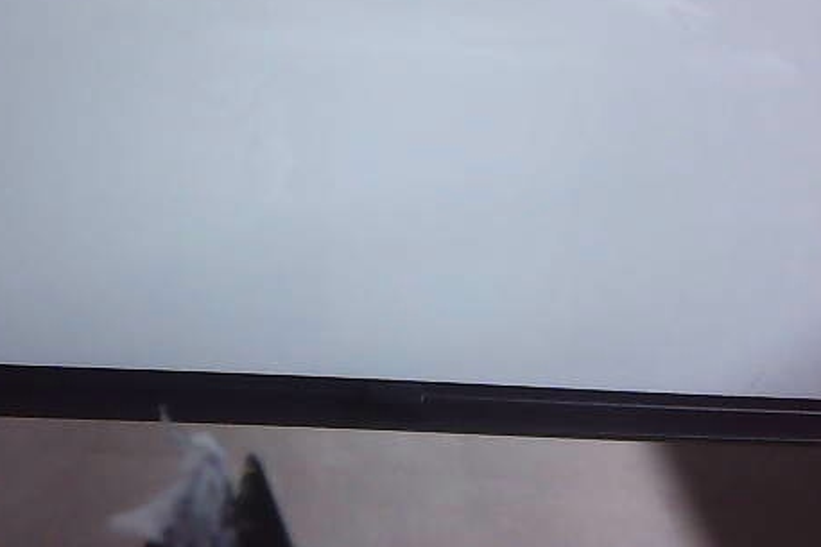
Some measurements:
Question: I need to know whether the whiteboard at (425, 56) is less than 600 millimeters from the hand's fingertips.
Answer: yes

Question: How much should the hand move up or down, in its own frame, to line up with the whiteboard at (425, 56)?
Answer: down by 71 millimeters

